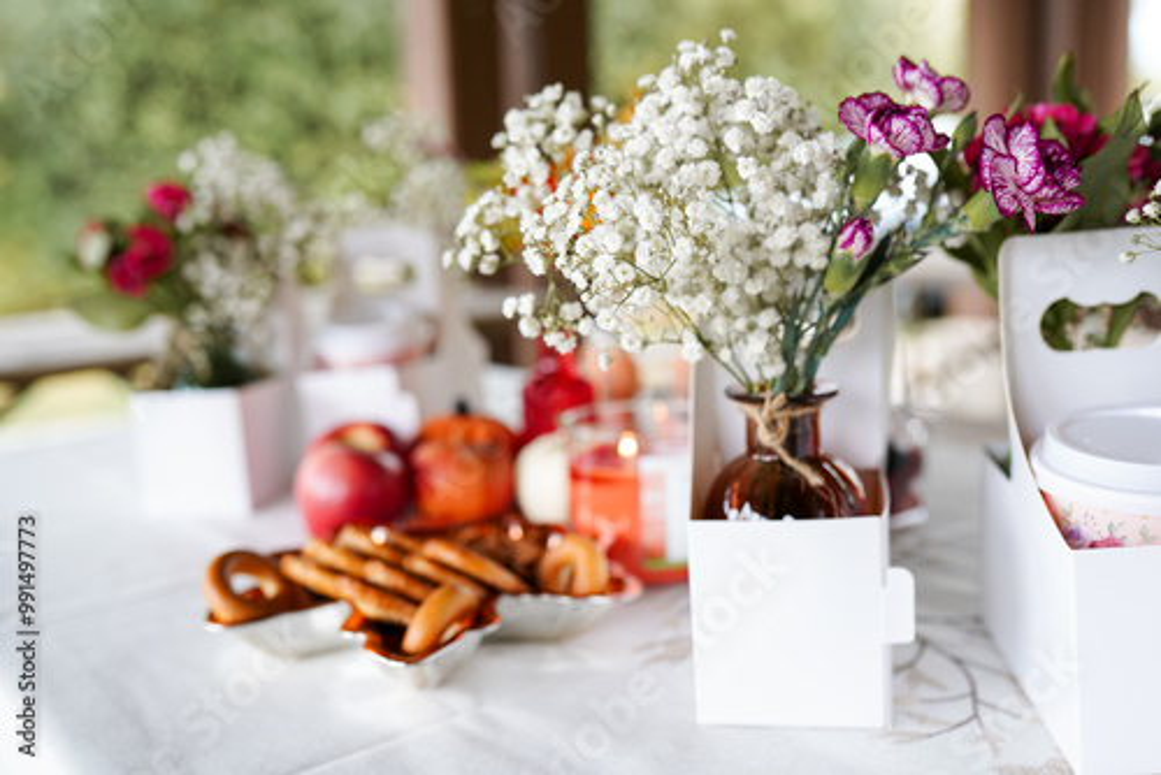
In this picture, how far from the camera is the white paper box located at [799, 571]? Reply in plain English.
About 0.796 m from the camera.
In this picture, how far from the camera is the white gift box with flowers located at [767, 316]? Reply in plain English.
About 0.770 m from the camera.
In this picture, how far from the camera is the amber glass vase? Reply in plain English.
About 0.822 m from the camera.
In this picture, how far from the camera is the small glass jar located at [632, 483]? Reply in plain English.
About 0.980 m from the camera.
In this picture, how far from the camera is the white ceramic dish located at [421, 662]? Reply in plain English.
About 0.829 m from the camera.
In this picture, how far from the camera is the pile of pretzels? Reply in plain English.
About 0.882 m from the camera.
